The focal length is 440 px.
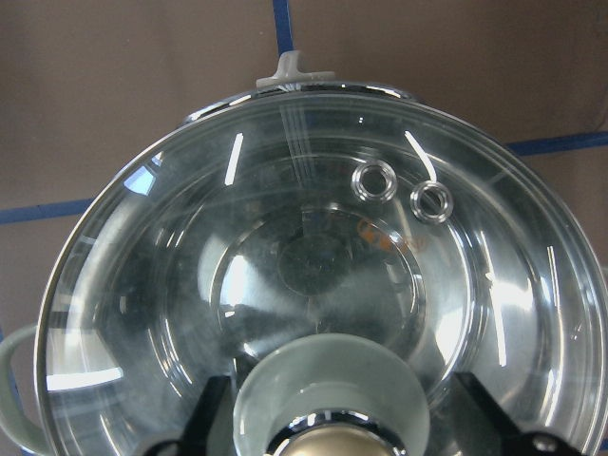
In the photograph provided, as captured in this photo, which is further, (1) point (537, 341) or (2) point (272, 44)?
(2) point (272, 44)

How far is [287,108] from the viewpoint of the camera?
17.2 centimetres

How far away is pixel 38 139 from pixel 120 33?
90 mm

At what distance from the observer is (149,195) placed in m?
0.18

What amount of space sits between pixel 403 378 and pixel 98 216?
0.13 metres

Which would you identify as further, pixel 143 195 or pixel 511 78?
pixel 511 78

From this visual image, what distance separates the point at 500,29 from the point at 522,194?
0.541ft

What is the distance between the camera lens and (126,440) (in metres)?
0.20

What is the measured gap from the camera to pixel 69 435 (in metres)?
0.18

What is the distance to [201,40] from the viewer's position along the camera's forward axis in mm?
284

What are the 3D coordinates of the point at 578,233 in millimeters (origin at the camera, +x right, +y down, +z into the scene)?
(104, 3, 169)

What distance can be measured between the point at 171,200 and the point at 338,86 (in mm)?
84

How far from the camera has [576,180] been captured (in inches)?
11.86

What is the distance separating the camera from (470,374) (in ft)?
0.46

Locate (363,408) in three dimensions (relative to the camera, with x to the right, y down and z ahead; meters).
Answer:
(0.017, 0.057, 0.136)

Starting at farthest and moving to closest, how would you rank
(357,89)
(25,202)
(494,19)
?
(25,202)
(494,19)
(357,89)

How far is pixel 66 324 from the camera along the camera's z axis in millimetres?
178

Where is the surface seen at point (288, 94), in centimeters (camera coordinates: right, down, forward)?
(-0.8, -5.0, 17.0)

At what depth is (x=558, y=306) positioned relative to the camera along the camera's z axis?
183 mm

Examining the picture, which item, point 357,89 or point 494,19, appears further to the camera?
point 494,19

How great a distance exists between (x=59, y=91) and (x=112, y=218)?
0.552ft

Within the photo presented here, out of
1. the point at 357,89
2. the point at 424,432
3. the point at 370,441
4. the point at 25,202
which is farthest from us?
the point at 25,202

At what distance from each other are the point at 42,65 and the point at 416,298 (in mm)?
281
